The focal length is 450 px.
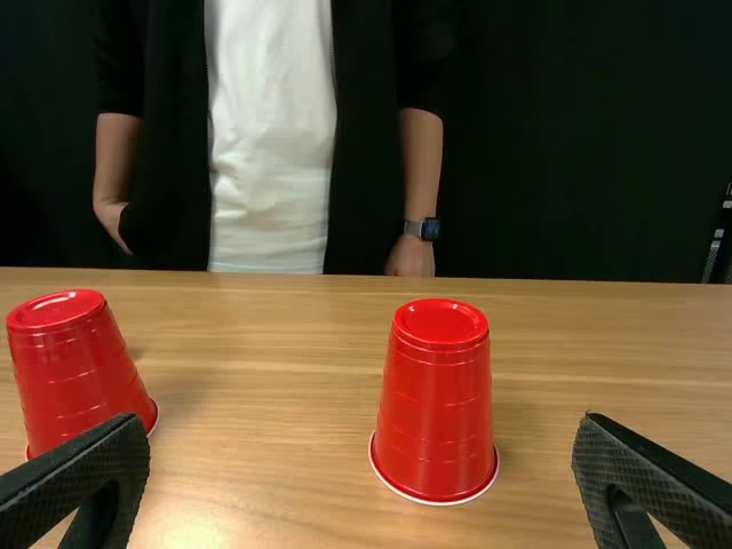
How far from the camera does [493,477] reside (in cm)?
31.4

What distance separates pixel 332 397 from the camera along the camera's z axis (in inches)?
15.81

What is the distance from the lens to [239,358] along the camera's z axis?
0.463m

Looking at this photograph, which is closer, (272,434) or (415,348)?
(415,348)

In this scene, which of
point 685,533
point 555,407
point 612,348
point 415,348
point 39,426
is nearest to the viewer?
point 685,533

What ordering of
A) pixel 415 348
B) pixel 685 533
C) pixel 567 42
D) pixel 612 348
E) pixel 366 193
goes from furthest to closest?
pixel 567 42, pixel 366 193, pixel 612 348, pixel 415 348, pixel 685 533

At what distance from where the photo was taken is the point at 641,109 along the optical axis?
0.785 metres

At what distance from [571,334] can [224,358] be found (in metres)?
0.376

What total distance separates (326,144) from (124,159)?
0.359 meters

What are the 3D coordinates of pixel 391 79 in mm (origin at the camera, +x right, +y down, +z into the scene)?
(46, -276, 619)

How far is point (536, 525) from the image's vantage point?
27.9 centimetres

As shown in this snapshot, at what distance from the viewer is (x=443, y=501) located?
0.973 ft

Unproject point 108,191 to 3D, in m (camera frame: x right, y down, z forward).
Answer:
(-0.422, -0.143, 0.742)

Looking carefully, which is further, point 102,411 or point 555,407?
point 555,407

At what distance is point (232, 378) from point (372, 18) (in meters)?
0.484

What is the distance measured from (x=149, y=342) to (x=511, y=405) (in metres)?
0.385

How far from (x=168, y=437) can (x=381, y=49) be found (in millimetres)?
532

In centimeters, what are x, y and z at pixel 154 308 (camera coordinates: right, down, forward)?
(-26.3, 4.1, 57.2)

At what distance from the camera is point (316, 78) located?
605 mm

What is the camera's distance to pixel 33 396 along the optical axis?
30.2cm

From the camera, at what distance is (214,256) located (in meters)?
0.712

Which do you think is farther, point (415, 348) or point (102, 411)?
point (102, 411)

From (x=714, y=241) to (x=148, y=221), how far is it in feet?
3.503
